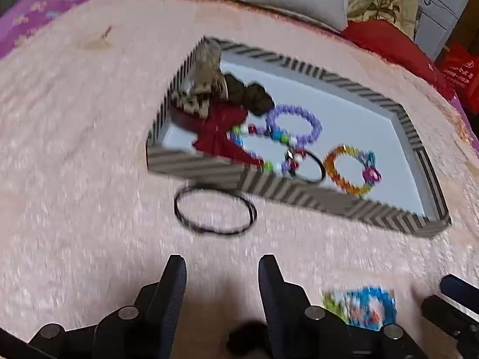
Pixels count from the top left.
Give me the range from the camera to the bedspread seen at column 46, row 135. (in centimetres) 22.4 centimetres
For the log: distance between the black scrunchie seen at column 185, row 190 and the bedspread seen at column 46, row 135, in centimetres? 16.1 centimetres
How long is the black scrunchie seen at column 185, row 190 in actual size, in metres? 0.068 metres
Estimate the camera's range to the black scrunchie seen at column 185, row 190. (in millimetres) 219 millimetres
